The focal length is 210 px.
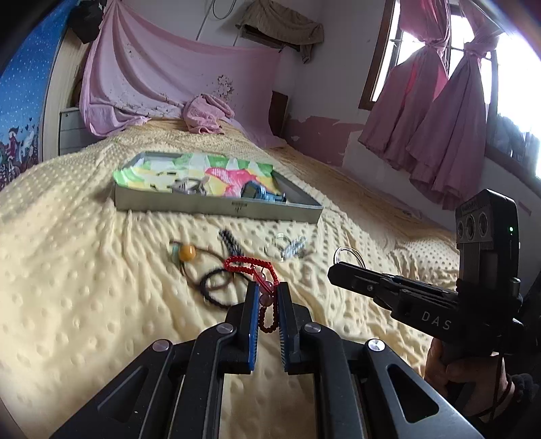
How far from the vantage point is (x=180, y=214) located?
261mm

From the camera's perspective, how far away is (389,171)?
1.011m

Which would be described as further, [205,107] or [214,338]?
[205,107]

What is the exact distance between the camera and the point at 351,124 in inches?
47.56

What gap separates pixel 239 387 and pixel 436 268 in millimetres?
447

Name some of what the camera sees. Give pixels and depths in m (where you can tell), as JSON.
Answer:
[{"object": "red beaded bracelet", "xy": [252, 268]}, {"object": "bed", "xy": [85, 304]}, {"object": "tray", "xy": [216, 208], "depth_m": 0.284}, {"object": "blue watch", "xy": [259, 194], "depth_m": 0.330}]

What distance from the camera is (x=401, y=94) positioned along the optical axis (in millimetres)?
788

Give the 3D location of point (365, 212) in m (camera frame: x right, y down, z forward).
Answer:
(0.393, -0.092, 0.770)

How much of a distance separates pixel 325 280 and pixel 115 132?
4.420 feet

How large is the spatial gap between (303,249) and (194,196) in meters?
0.165

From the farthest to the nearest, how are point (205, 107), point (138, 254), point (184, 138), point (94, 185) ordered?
point (205, 107) > point (184, 138) > point (94, 185) > point (138, 254)

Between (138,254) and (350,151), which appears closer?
(138,254)

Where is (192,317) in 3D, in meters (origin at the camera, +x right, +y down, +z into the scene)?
(-0.061, 0.067, 0.153)

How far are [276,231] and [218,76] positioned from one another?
173.4cm

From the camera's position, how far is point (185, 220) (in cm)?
25.3

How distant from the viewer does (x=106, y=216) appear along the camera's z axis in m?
0.197

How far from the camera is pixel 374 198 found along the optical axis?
97.8cm

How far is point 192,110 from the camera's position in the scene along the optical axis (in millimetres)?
1103
